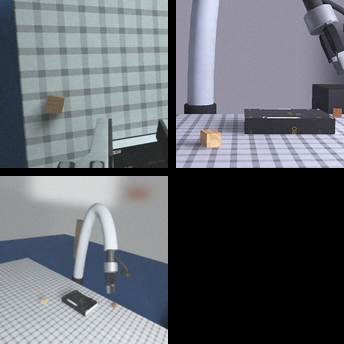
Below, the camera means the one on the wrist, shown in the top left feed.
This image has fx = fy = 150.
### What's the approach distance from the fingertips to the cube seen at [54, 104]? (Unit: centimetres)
approx. 7.3cm

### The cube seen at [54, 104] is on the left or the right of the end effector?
left

